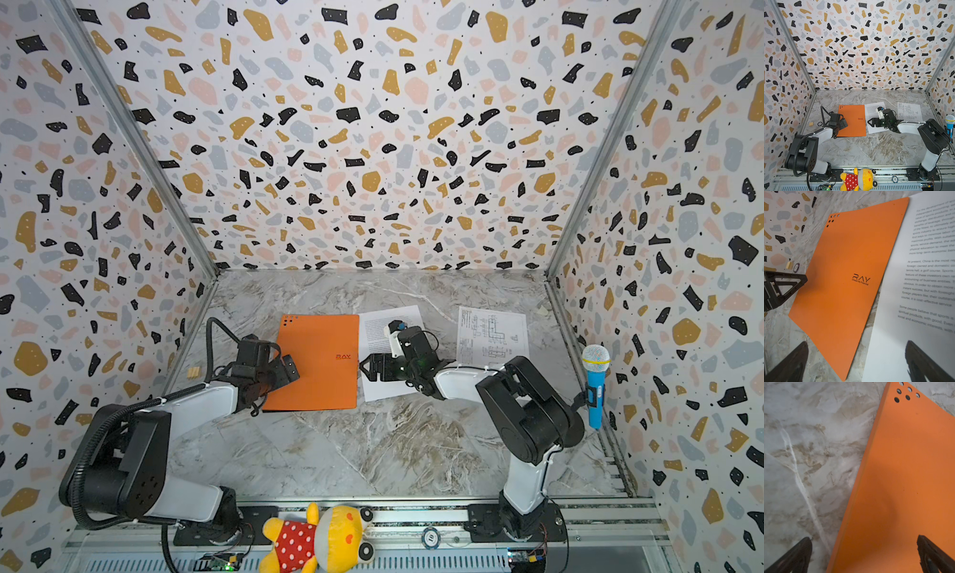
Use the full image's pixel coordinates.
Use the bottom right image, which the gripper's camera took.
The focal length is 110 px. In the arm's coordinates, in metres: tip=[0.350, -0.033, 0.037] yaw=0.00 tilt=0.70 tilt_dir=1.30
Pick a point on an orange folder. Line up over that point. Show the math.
Orange folder: pixel (929, 480)
Spot straight below the gripper: (859, 538)
Error right in the image ~ 0.096 m
Error up in the image ~ 0.061 m
Image right, in the arm's axes = (cos(yaw), sin(yaw)) = (cos(0.00), sin(0.00)) = (1.000, 0.000)
Image up, in the arm's axes = (-sin(yaw), cos(yaw)) = (0.000, 1.000)
Move = error right * image right + error up * image up = 0.096 * (1.000, 0.000) + 0.061 * (0.000, 1.000) = (0.096, 0.061) m
New position = tip + move = (0.350, -0.033) + (0.096, 0.061) = (0.446, 0.028) m
Distance to move = sqrt(0.096**2 + 0.061**2) = 0.114 m
Lined up to begin with (within 0.02 m)? 0.114 >= 0.02, so no
